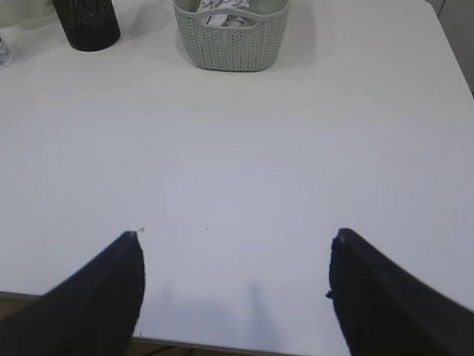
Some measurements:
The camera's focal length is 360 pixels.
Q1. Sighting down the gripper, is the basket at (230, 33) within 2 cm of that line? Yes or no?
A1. No.

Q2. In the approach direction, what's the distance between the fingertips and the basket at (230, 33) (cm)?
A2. 39.0

